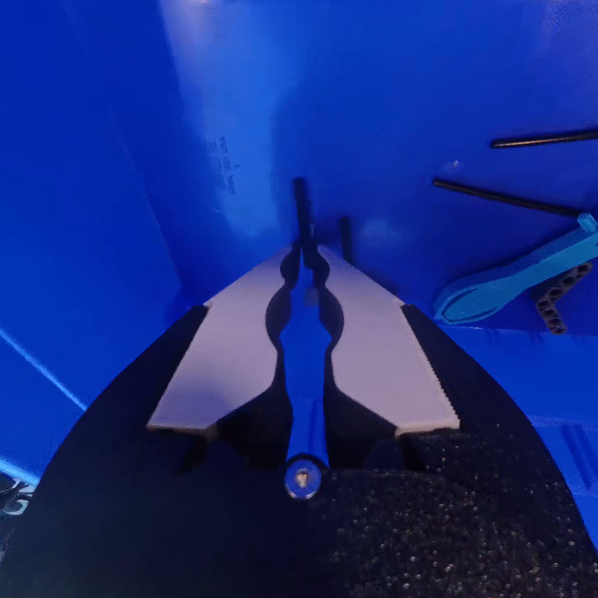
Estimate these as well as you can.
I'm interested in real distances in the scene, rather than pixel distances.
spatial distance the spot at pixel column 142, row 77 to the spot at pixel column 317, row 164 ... 6.9 centimetres.
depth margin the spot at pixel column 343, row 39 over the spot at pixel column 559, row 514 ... 4.0 centimetres.
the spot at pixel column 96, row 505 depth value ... 5.6 centimetres.
